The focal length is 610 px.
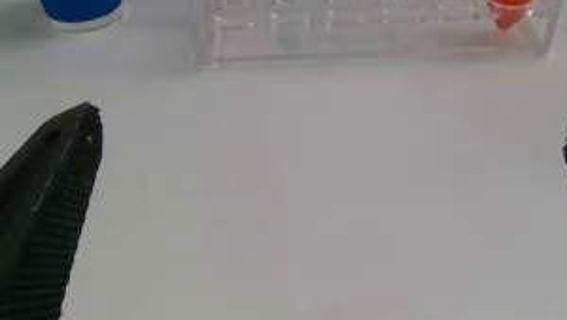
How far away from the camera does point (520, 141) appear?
1.140 feet

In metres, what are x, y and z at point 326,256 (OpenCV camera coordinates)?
(0.020, 0.045, 0.290)

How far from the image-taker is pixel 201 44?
0.409 meters

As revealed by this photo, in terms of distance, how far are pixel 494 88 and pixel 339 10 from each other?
0.362 ft

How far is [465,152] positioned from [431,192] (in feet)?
0.129

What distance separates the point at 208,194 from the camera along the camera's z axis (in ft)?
1.061

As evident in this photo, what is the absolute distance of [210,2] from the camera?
40.0 cm

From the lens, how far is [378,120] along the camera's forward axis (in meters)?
0.366

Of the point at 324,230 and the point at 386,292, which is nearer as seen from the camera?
the point at 386,292

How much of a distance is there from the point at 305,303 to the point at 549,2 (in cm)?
25.8

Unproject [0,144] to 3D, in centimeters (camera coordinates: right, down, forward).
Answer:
(-16.8, -0.9, 36.1)

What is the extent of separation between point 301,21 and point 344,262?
0.595 ft

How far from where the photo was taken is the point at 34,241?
0.292ft

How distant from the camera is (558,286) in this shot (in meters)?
0.273

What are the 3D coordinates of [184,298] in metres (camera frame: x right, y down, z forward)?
(-0.045, 0.062, 0.276)

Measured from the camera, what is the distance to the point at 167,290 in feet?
0.914

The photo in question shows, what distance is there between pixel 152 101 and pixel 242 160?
84 mm

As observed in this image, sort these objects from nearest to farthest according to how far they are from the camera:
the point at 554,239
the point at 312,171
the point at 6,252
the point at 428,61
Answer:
1. the point at 6,252
2. the point at 554,239
3. the point at 312,171
4. the point at 428,61

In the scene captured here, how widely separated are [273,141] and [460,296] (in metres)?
0.138

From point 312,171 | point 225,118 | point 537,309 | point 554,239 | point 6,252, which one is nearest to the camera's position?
point 6,252

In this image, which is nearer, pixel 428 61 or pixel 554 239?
pixel 554 239

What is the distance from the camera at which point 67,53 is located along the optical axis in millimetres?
433

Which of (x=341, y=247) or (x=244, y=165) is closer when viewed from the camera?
(x=341, y=247)
